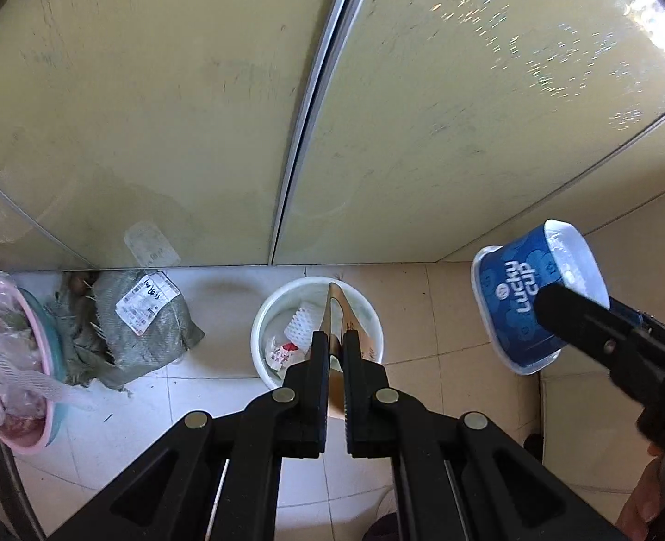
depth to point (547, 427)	53.1 centimetres
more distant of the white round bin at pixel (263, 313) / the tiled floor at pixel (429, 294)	The tiled floor
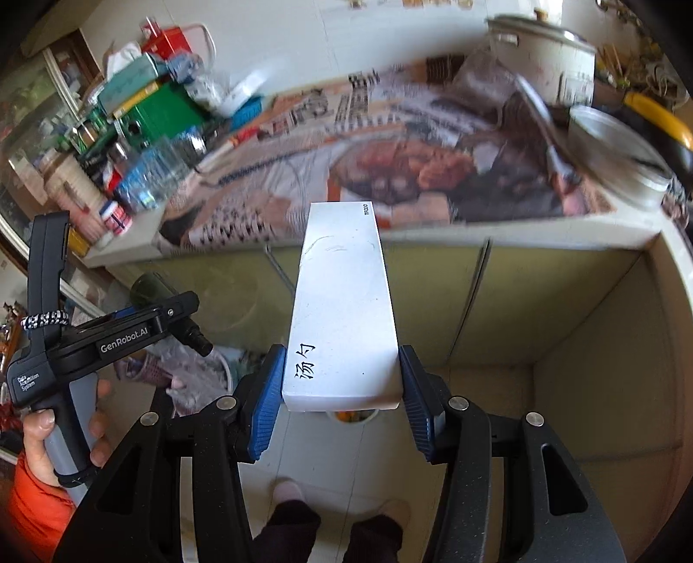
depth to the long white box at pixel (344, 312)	12.8 centimetres
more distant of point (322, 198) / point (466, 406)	Point (322, 198)
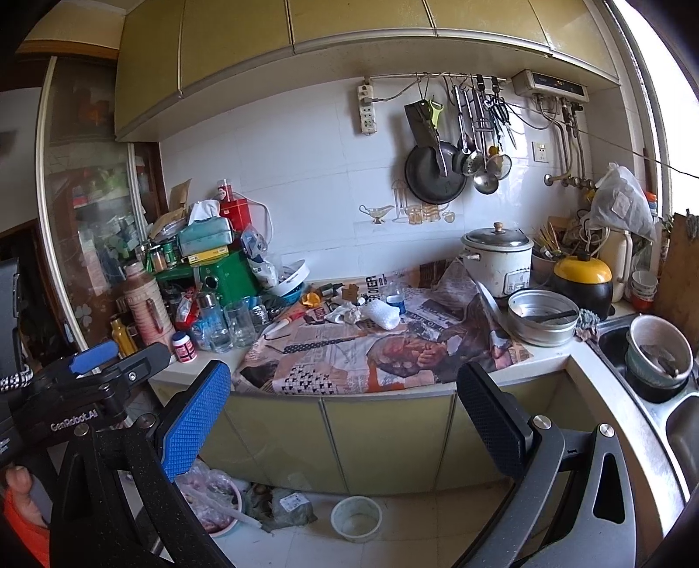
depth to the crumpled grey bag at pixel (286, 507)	78.1 centimetres
